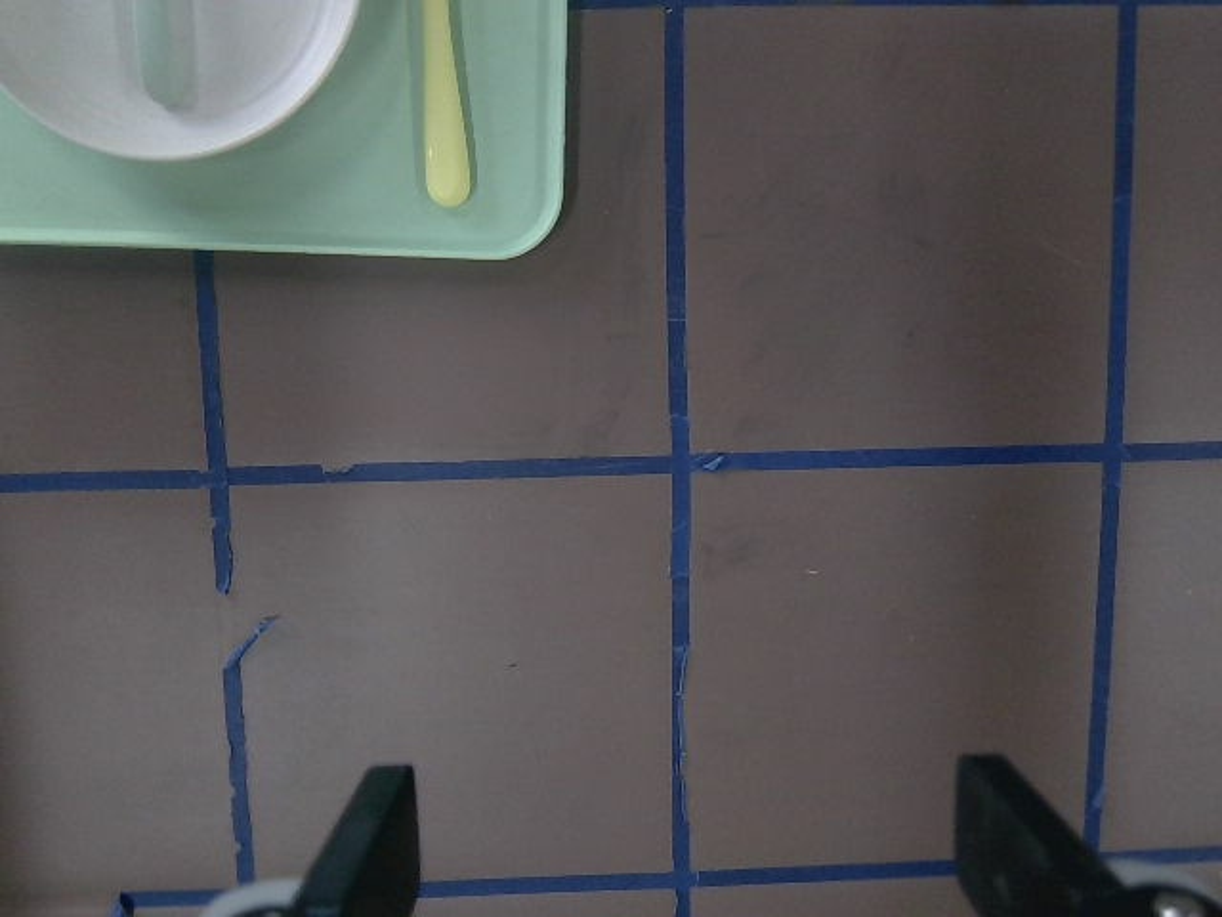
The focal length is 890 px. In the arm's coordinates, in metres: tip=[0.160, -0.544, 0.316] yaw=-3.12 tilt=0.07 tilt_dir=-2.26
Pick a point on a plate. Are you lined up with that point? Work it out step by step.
Plate: pixel (134, 77)
Spot straight below the gripper: (617, 537)
Error right in the picture ≈ -0.234 m
Error up in the picture ≈ 0.238 m
Picture right, in the arm's axes = (cos(yaw), sin(yaw)) = (cos(-3.12), sin(-3.12)) = (-1.000, -0.022)
Picture up, in the arm's axes = (-sin(yaw), cos(yaw)) = (0.022, -1.000)
Move = error right × picture right + error up × picture up = -0.234 × (-1.000, -0.022) + 0.238 × (0.022, -1.000) = (0.239, -0.233) m
Goal = tip + move = (0.160, -0.544) + (0.239, -0.233) = (0.399, -0.777) m
Length of the move = √(0.239² + (-0.233)²) = 0.334 m
Lined up (within 0.02 m)? 0.334 ≥ 0.02, so no
